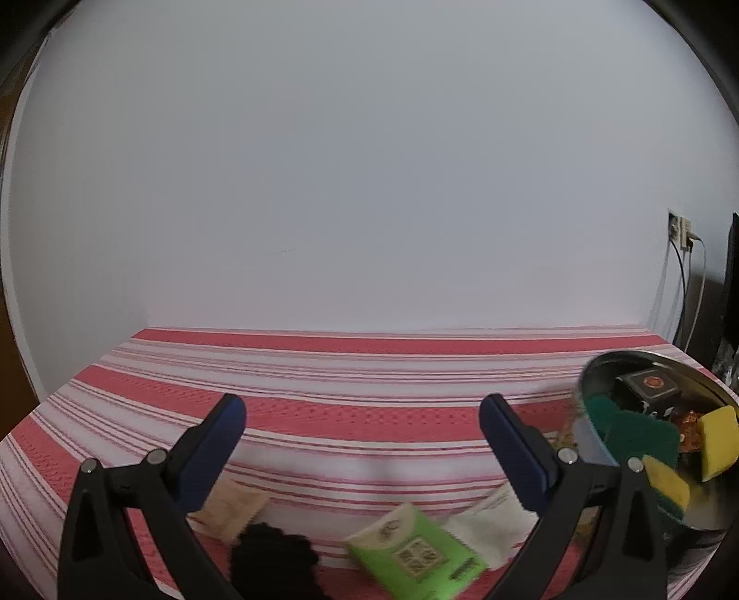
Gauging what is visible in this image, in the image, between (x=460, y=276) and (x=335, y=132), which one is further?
(x=460, y=276)

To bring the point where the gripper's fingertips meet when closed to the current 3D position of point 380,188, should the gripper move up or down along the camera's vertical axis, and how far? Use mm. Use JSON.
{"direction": "up", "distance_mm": 225}

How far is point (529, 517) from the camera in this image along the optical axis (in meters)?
0.133

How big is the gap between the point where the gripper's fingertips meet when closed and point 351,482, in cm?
12.5

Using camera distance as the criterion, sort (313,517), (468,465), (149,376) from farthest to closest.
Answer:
(149,376) → (468,465) → (313,517)

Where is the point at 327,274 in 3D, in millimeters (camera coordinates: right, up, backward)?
(-56, 65, -448)

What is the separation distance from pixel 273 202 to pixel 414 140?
0.784ft

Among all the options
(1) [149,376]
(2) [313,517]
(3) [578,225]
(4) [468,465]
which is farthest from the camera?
(3) [578,225]

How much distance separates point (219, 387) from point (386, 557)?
0.294m

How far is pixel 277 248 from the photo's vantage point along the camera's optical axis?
43.4 centimetres

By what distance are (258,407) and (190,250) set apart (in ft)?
1.070

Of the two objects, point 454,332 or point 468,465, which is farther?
point 454,332

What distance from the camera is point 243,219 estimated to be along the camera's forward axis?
1.367 ft

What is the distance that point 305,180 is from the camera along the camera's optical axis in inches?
15.48

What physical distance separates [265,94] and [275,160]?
12.5 centimetres

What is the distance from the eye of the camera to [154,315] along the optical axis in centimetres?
48.8

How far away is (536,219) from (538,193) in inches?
1.89

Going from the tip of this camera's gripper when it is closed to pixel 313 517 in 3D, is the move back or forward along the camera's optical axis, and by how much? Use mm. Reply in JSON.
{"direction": "forward", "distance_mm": 38}

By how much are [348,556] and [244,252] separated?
44.1cm

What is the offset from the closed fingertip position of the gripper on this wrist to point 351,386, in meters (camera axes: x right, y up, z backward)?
(-0.014, -0.052, -0.208)

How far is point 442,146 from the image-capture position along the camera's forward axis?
0.367 m

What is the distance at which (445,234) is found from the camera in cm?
41.9

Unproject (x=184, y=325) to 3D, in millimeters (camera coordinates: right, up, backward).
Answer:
(-361, -21, -496)

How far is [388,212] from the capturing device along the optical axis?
41.0 centimetres

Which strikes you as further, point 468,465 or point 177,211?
point 177,211

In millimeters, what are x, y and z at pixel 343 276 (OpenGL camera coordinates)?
(-30, 61, -449)

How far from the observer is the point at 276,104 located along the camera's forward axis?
1.126 ft
